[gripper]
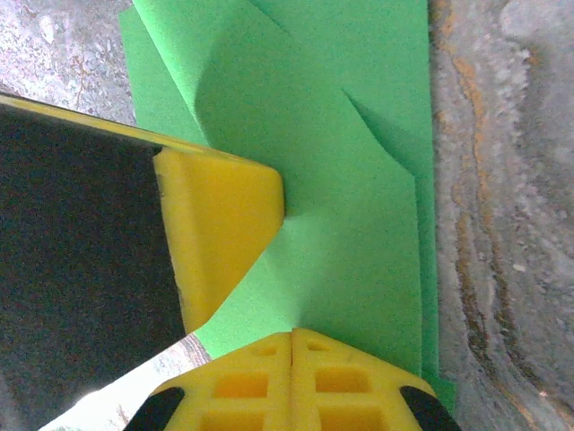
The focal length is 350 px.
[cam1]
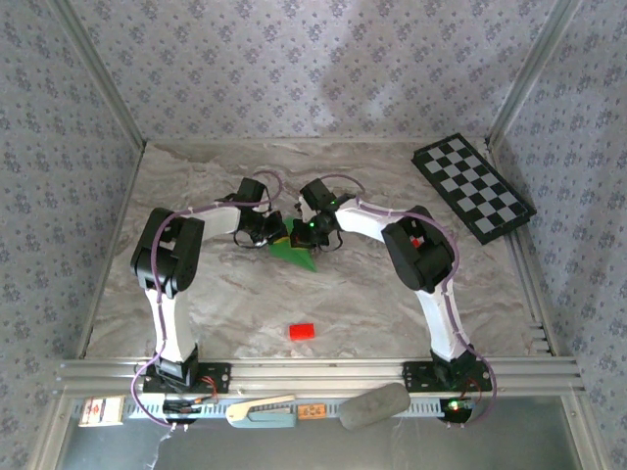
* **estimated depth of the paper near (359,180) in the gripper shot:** 7.7cm
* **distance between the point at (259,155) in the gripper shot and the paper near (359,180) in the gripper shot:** 2.8cm
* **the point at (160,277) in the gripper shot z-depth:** 6.1cm
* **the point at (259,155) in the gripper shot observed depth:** 9.1cm
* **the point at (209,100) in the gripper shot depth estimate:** 9.5cm
